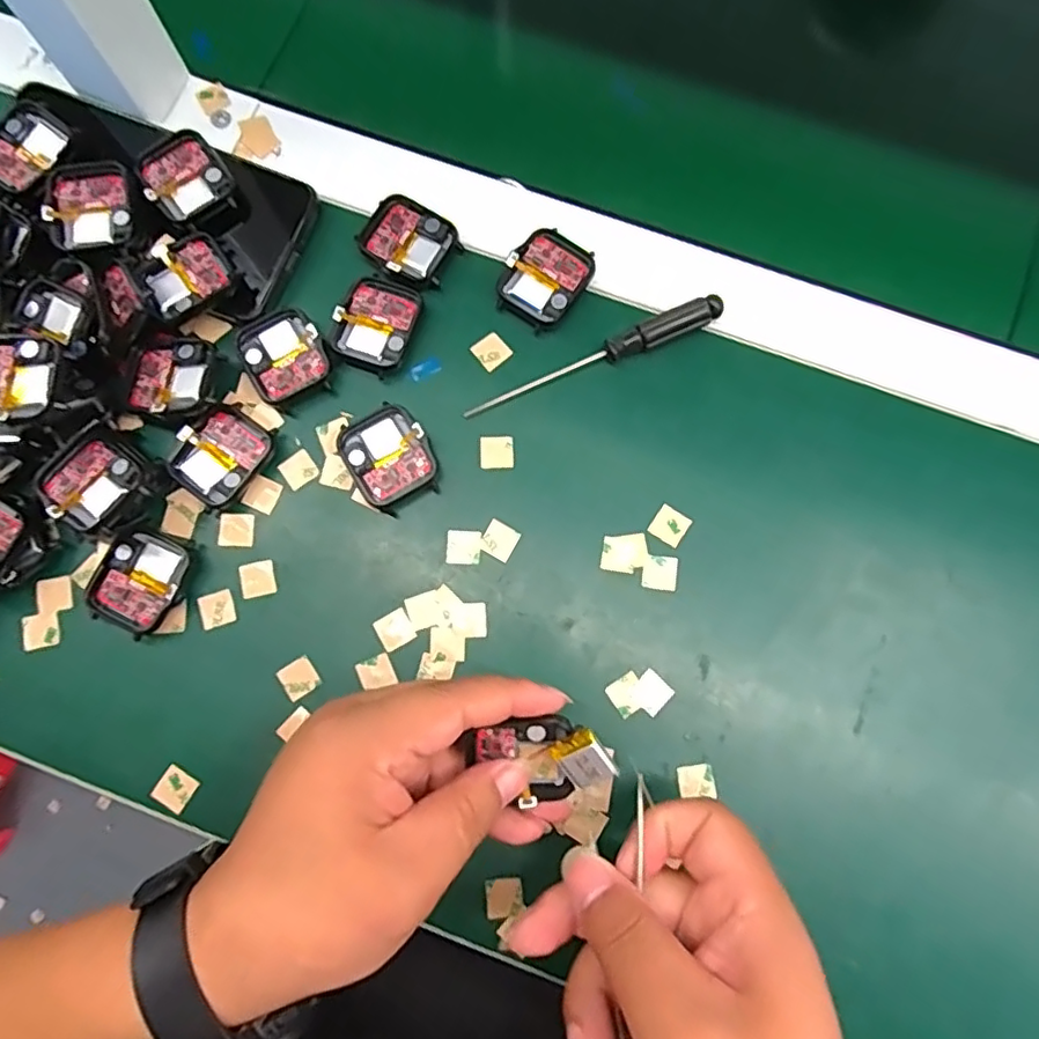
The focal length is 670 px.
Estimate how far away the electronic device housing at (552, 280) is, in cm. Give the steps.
Edges: (566, 237), (515, 315)
True size parallel to the image plane ≈ 4.6 cm
Size in pixels = sqrt((566 - 515)^2 + (315 - 237)^2) = 93 px
Depth = focal length * true size / size in pixels = 670 * 4.6 / 93 = 33.1 cm
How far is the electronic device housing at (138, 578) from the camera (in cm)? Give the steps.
Edges: (167, 536), (116, 625)
True size parallel to the image plane ≈ 4.7 cm
Size in pixels = sqrt((167 - 116)^2 + (625 - 536)^2) = 103 px
Depth = focal length * true size / size in pixels = 670 * 4.7 / 103 = 30.6 cm
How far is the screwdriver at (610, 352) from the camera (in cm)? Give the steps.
Edges: (462, 415), (724, 304)
True size parallel to the image plane ≈ 13.6 cm
Size in pixels = sqrt((724 - 462)^2 + (415 - 304)^2) = 285 px
Depth = focal length * true size / size in pixels = 670 * 13.6 / 285 = 32.0 cm
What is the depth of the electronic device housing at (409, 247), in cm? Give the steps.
Edges: (357, 236), (439, 286)
True size parallel to the image plane ≈ 4.8 cm
Size in pixels = sqrt((439 - 357)^2 + (286 - 236)^2) = 96 px
Depth = focal length * true size / size in pixels = 670 * 4.8 / 96 = 33.5 cm
